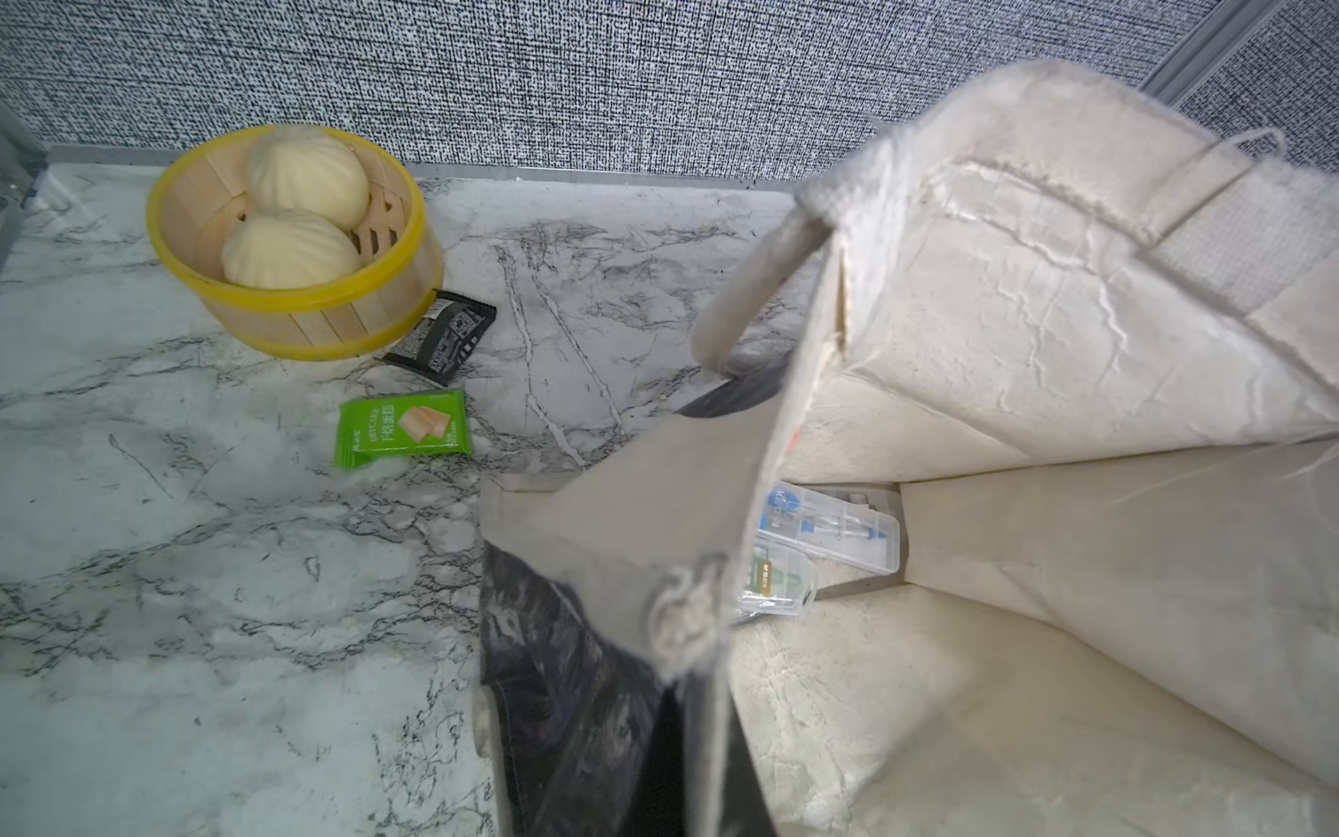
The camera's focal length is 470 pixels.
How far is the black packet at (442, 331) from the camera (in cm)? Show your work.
Physical span ≈ 6.9 cm
Edge pixels: (414, 371), (468, 297)
Span in pixels = √((468 - 414)² + (371 - 297)²) = 92 px
Depth = focal length · physical span / span in pixels = 470 · 6.9 / 92 = 35.2 cm
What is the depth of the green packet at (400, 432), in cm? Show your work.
Physical span ≈ 4.1 cm
Edge pixels: (397, 396), (403, 455)
Span in pixels = √((403 - 397)² + (455 - 396)²) = 59 px
Depth = focal length · physical span / span in pixels = 470 · 4.1 / 59 = 32.7 cm
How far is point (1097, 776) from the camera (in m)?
0.212
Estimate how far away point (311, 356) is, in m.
0.340
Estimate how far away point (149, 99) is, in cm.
38.3
